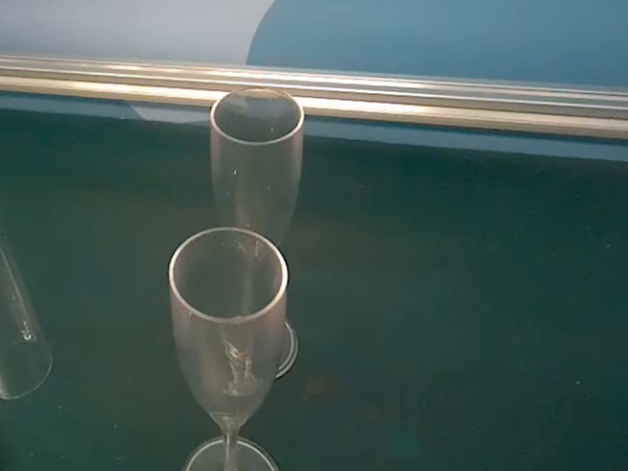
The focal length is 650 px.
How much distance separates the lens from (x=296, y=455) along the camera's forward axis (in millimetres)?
472

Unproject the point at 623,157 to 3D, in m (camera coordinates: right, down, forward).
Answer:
(0.266, -0.071, 0.700)

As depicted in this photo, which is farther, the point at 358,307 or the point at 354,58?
the point at 354,58

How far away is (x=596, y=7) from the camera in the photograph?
0.617 m

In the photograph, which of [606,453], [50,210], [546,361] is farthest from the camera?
[50,210]

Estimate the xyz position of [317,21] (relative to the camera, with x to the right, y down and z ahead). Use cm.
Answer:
(0.0, -19.2, 62.9)

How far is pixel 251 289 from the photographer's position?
1.063ft

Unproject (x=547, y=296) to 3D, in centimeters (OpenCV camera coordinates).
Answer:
(16.9, 4.1, 58.7)

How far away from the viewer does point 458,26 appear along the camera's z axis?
0.631 meters

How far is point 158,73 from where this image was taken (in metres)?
0.632

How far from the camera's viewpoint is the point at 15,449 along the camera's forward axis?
1.445 feet

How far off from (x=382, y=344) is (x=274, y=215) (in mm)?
171

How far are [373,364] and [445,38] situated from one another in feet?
0.952

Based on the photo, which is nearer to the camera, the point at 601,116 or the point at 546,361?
the point at 546,361

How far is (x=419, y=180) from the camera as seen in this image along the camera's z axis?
26.09 inches

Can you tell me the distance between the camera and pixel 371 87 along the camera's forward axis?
633mm

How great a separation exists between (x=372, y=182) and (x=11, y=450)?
0.395m

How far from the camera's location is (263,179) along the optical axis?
38.6 centimetres

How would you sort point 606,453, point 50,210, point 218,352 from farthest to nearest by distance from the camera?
point 50,210 > point 606,453 > point 218,352

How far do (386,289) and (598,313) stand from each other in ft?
0.489

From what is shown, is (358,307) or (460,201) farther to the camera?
(460,201)

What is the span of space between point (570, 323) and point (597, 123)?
17.4 cm

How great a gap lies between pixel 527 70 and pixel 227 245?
435 mm
